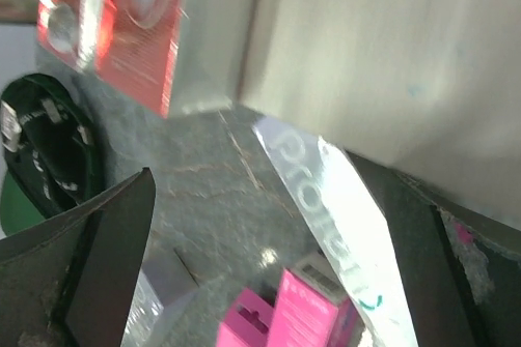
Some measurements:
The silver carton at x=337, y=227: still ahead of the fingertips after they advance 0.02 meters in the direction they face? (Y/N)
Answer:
N
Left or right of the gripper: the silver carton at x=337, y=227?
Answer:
Right
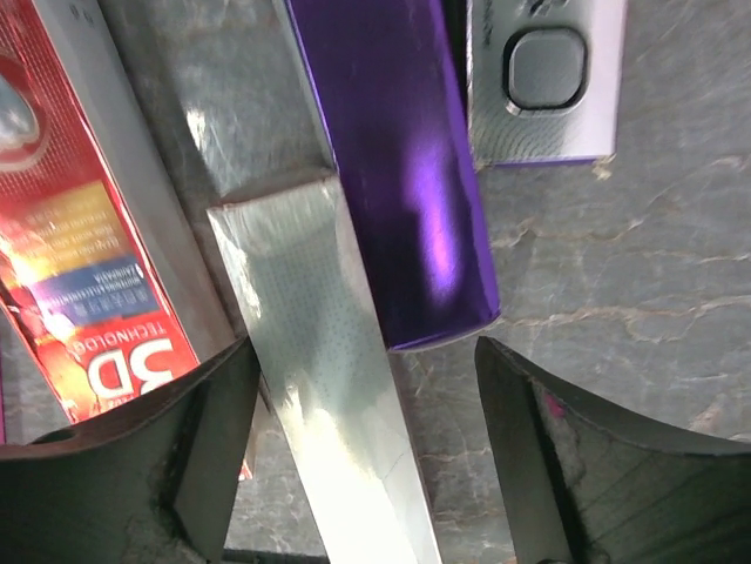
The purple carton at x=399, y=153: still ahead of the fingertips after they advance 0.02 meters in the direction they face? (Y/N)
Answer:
Y
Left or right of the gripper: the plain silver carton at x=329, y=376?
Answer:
Left
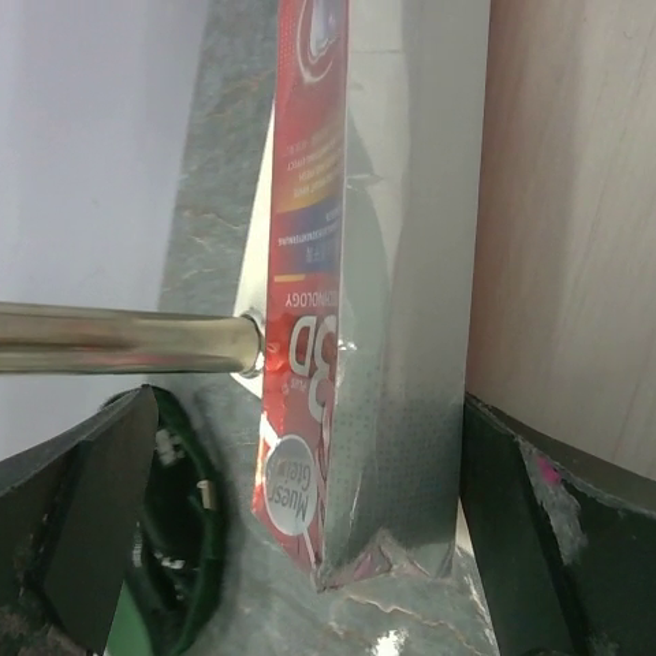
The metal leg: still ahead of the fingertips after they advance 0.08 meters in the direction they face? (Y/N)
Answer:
N
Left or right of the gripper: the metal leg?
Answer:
Left
